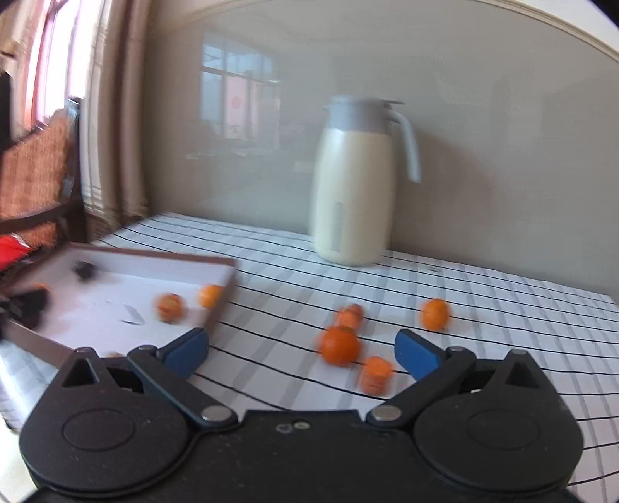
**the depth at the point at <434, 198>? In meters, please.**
About 0.499 meters from the camera.

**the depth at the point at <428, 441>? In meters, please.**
About 0.045 meters from the camera.

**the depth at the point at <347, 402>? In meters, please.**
About 0.230 meters from the camera.

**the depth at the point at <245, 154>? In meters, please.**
About 0.609 meters from the camera.

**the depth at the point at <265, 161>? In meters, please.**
About 0.599 meters from the camera.

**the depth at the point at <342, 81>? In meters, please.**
About 0.477 meters from the camera.

